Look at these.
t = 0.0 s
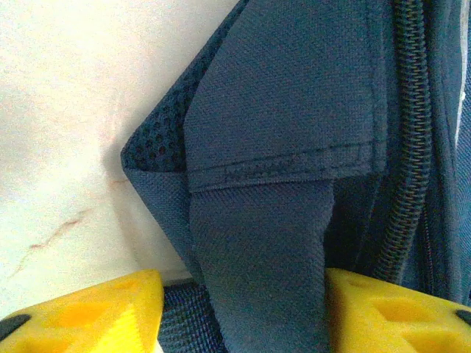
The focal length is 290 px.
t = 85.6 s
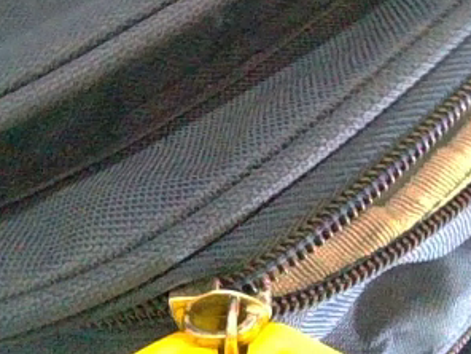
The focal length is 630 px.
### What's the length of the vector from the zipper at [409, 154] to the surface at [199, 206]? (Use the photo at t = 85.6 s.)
3.6 cm

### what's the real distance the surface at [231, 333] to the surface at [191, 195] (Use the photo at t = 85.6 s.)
2.1 cm

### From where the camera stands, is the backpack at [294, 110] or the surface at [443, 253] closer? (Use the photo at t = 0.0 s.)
the backpack at [294, 110]

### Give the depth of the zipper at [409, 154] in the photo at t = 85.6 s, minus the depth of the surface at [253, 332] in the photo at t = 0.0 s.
2.4 cm

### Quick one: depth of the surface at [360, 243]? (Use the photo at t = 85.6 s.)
11.3 cm

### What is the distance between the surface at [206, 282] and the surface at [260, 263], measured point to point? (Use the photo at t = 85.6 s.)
0.9 cm

